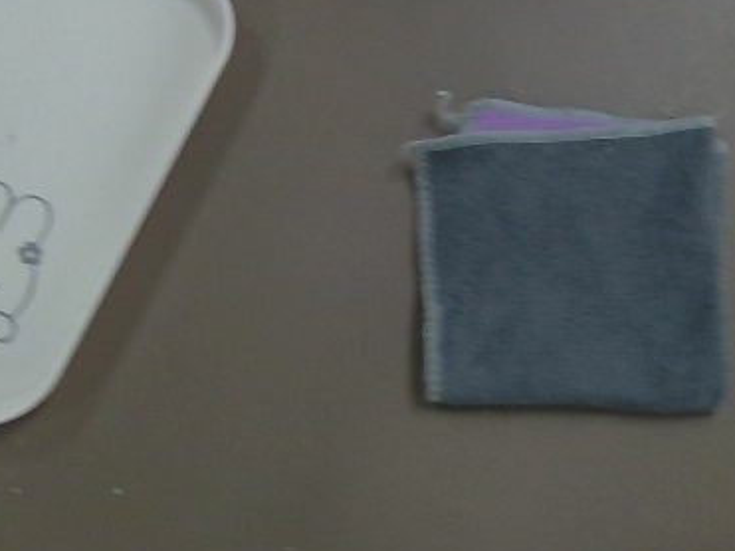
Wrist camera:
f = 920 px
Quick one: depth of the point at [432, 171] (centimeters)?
39.5
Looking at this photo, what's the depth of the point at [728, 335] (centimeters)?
38.8
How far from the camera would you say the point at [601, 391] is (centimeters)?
37.3
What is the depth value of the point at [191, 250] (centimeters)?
39.5
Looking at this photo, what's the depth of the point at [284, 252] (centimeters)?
39.5
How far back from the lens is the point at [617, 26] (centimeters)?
41.6
